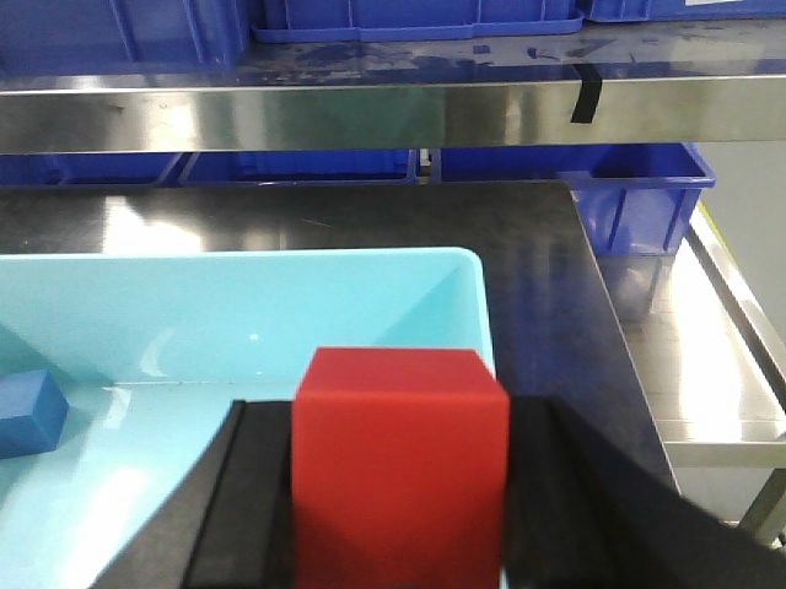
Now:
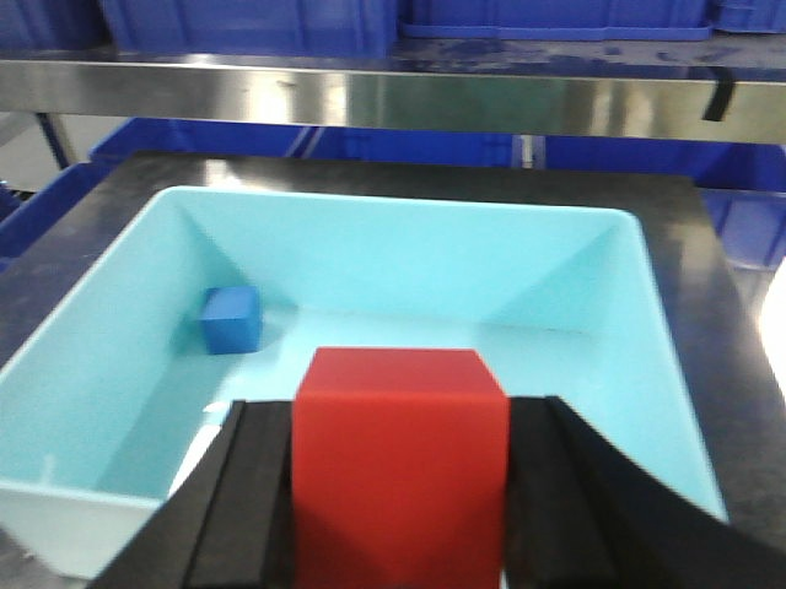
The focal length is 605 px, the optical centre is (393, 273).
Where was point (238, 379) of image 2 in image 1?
[34, 487]
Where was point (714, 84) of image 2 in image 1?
[580, 83]
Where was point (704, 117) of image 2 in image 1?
[574, 119]
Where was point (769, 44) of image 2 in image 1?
[642, 33]
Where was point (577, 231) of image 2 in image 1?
[422, 274]
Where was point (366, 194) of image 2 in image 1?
[217, 227]
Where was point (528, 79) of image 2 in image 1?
[383, 88]
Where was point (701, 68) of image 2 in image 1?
[568, 66]
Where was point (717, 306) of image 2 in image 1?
[593, 332]
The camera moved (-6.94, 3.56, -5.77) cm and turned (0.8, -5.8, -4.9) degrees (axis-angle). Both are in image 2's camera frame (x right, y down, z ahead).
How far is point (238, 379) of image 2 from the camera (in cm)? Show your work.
In image 1: (34, 487)
Lens distortion: small
Without the rotation = (34, 487) rotated by (-0.8, 5.8, 4.9) degrees = (95, 457)
Shift in x = 95 − 238 = -143 px
Pixels from centre = 95 − 393 = -298 px
Depth = (focal length × move right − pixels from centre × move ahead) / shift = (605 × (-6.94) − (-298) × (-5.77)) / (-143) = (-4198.7 − 1719.46) / (-143) = -5918.16 / (-143) = 41.4 cm
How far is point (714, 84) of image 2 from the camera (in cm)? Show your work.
In image 1: (580, 83)
Lens distortion: small
Without the rotation = (580, 83) rotated by (-0.8, 5.8, 4.9) degrees = (665, 105)
Shift in x = 665 − 714 = -49 px
Pixels from centre = 665 − 393 = 272 px
Depth = (focal length × move right − pixels from centre × move ahead) / shift = (605 × (-6.94) − 272 × (-5.77)) / (-49) = (-4198.7 − (-1569.44)) / (-49) = -2629.26 / (-49) = 53.7 cm
